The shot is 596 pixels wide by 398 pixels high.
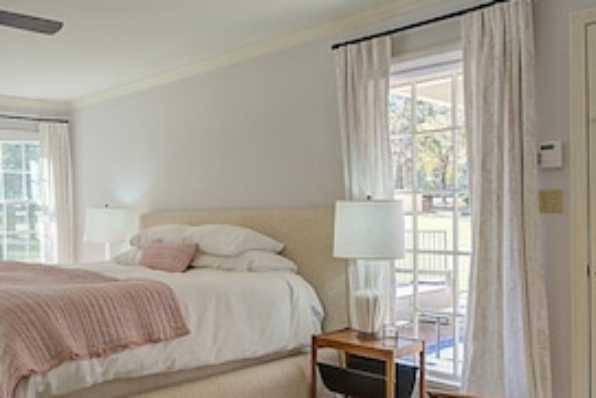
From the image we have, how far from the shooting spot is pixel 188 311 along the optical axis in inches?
119

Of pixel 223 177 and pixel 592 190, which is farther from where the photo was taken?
pixel 223 177

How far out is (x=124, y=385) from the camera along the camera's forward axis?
8.90 ft

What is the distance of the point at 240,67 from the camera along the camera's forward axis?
475 cm

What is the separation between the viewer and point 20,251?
6025mm

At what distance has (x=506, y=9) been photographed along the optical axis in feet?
11.0

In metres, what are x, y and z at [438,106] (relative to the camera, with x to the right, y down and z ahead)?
(0.83, -0.57, 3.96)

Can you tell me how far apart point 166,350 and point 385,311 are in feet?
5.04

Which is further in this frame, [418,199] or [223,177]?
[223,177]

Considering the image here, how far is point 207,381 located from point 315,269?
1.28 meters

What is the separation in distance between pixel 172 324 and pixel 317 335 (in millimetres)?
1179

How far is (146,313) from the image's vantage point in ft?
9.23

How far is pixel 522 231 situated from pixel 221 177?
2.44 metres

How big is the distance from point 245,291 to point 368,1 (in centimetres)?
196

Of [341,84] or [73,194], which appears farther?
[73,194]

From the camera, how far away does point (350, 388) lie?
3.53 metres

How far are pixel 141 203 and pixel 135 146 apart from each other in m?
0.58

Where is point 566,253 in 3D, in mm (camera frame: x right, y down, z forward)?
(1297, 292, 3229)

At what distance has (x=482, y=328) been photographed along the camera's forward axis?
337cm

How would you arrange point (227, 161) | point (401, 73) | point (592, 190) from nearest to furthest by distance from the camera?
1. point (592, 190)
2. point (401, 73)
3. point (227, 161)

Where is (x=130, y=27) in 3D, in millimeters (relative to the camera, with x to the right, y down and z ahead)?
(-1197, -1196, 4034)

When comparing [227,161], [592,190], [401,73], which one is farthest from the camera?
[227,161]

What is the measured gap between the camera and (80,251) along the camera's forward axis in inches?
250
